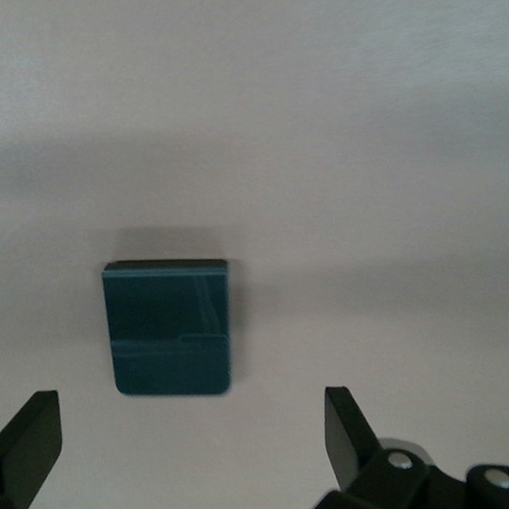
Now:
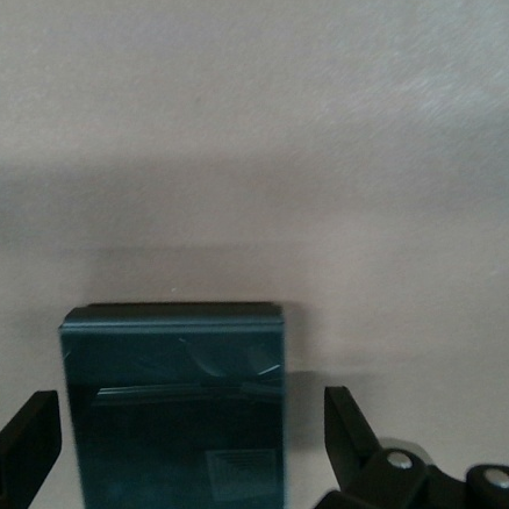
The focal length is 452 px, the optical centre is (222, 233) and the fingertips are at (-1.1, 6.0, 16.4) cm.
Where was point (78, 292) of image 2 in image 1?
[108, 252]
